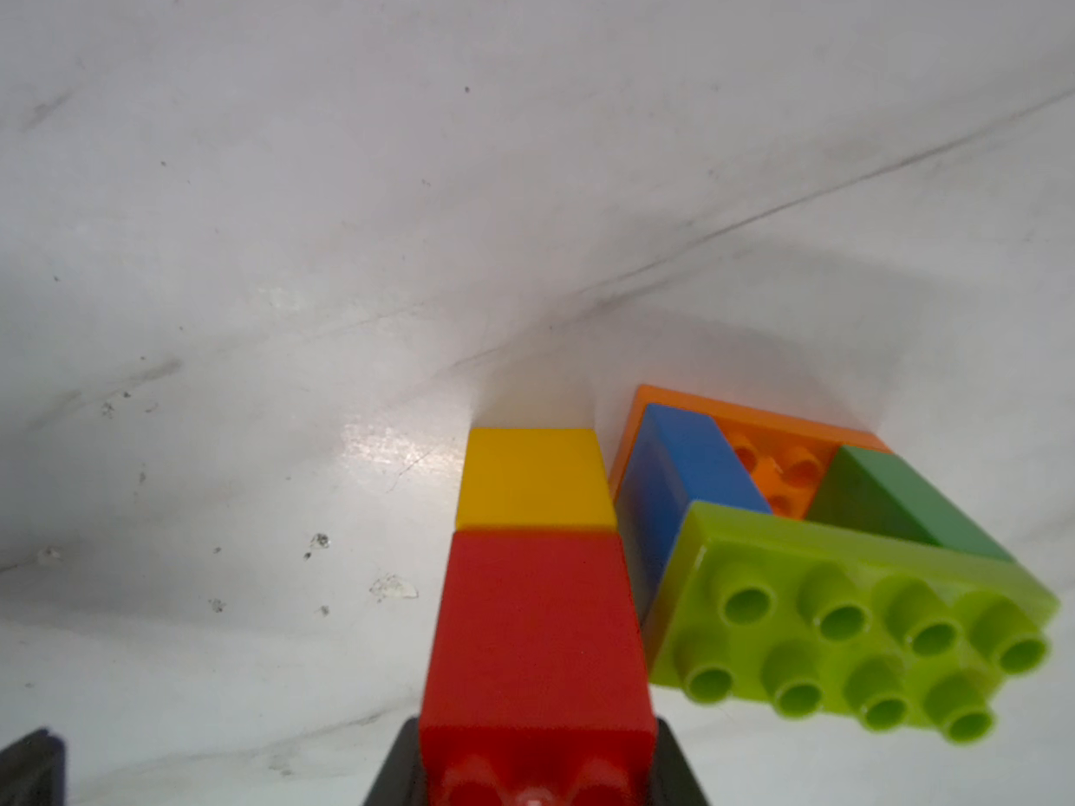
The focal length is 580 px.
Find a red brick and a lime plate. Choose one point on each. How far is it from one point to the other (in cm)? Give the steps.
Red brick: at (539, 634), depth ~ 8.5 cm
Lime plate: at (855, 627), depth ~ 9.4 cm
Difference across the image ~ 5.1 cm
Depth difference = 9.4 - 8.5 = 0.9 cm
Total distance = sqrt(difference across the image**2 + depth difference**2) = sqrt(5.1**2 + 0.9**2) = 5.2 cm
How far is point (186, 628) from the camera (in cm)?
17.0
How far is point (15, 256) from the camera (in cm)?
12.6
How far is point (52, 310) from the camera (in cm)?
13.1
